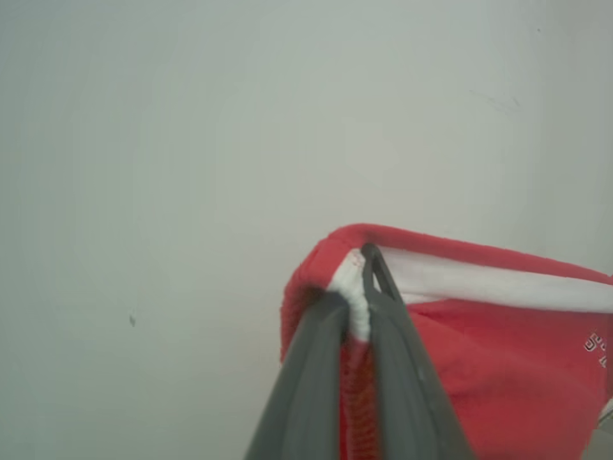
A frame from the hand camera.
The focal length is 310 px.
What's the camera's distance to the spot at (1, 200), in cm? 23.2 cm
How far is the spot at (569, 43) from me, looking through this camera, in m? 0.413 m
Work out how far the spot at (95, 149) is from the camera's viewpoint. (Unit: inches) 9.7 in
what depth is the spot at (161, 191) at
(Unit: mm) 267 mm
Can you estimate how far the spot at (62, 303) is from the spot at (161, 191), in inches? 4.4 in
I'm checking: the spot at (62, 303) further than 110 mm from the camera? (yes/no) yes
